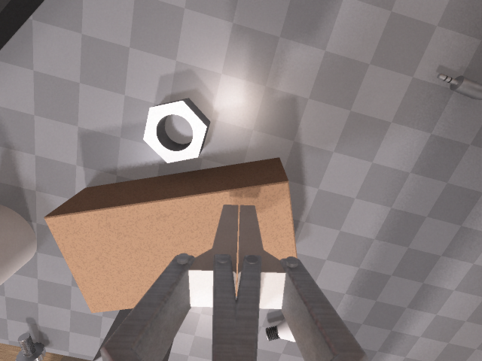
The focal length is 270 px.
Question: left shift needed to align gripper with the nut? (Y/N)
Answer: Y

Question: If I wanted my jaws lined up with the plug, how far would I slide sideways? I need it in cm.
Answer: 14.6 cm right

Question: How far left or right of the fingertips is pixel column 31, row 24? I need it in cm.
Answer: 13.6 cm left

Question: Distance from the end of the fingers to the bulb, please. I need it in cm.
Answer: roughly 16.2 cm

Question: From the wrist camera view, is the box located at column 163, row 226 on the gripper's left side? (Y/N)
Answer: Y

Question: how much do we shift the wrist sideways to center the fingers on the bolt
I need it in cm.
Answer: 21.1 cm left

